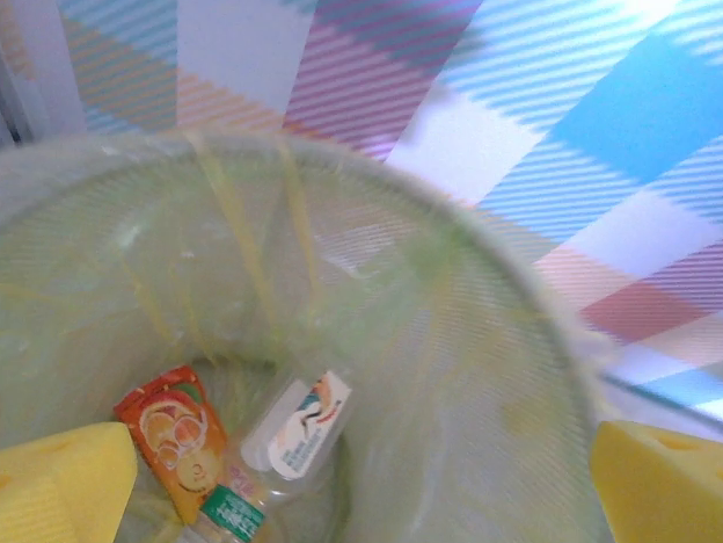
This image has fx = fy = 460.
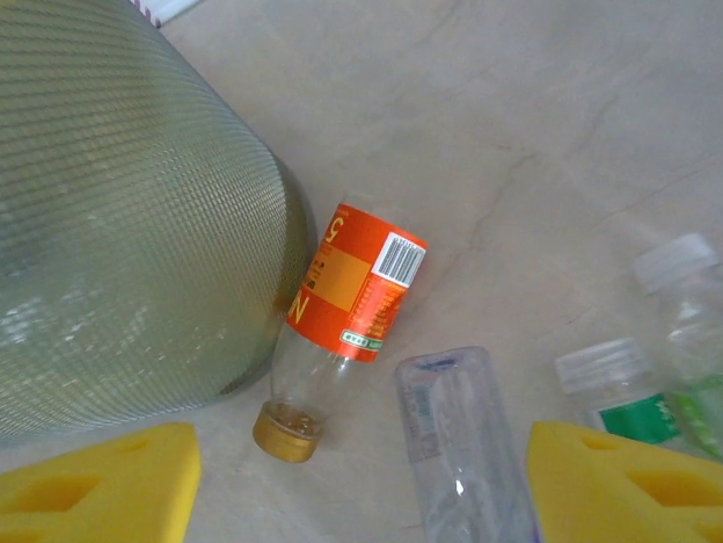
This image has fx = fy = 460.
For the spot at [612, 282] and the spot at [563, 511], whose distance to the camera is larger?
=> That's the spot at [612, 282].
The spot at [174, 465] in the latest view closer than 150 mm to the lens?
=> yes
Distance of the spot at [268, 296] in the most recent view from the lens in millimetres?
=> It's roughly 259 mm from the lens.
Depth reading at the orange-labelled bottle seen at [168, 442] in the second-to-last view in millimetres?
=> The camera is 326 mm from the orange-labelled bottle seen at [168, 442] in the second-to-last view.
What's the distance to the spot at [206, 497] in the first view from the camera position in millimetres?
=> I'd estimate 321 mm.
